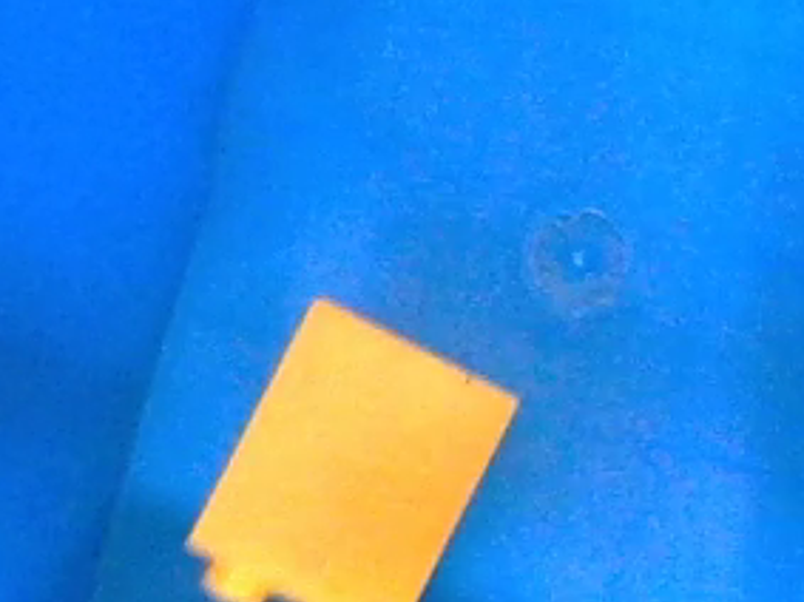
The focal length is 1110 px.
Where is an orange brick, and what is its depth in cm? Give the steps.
Position in the image: (350, 475)
Edges: (243, 434), (450, 541)
Size in the image = √((450 − 243)² + (541 − 434)²) = 233 px
Physical size ≈ 3.1 cm
Distance from the camera = focal length × physical size / size in the image = 1110 × 3.1 / 233 = 14.8 cm
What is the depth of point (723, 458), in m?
0.18
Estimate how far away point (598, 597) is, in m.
0.18
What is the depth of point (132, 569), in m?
0.18
